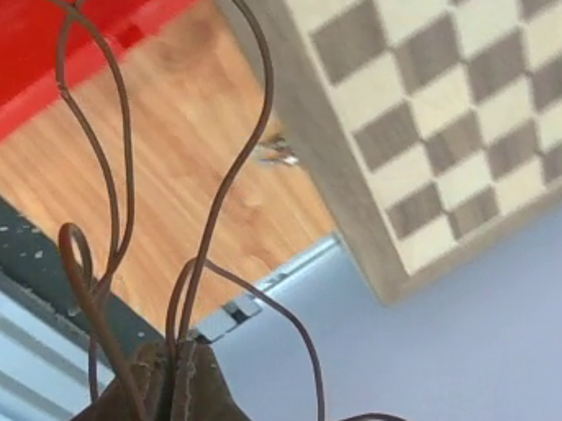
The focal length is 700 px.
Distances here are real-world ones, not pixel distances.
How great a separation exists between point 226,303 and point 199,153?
0.143 meters

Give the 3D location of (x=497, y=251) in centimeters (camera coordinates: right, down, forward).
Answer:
(13.6, 2.7, 46.7)

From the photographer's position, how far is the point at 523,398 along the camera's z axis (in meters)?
0.409

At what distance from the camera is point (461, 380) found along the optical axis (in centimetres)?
42.8

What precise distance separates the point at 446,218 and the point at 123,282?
0.185 metres

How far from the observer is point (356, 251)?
0.399 metres

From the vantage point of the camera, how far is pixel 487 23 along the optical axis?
0.332m

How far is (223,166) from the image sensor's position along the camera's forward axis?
0.351 m

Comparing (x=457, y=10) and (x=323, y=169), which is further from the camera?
(x=323, y=169)

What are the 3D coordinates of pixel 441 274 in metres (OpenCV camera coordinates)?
(0.098, 0.040, 0.447)

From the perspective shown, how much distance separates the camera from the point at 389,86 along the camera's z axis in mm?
330

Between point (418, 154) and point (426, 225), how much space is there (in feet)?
0.183

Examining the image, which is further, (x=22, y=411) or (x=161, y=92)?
(x=22, y=411)

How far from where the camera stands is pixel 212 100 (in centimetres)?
32.5

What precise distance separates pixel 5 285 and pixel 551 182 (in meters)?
0.312

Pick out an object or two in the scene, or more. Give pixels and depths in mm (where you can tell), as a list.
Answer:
- chessboard (521, 31): 345 mm
- thin dark brown cable (176, 313)

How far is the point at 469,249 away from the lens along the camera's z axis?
17.36 inches
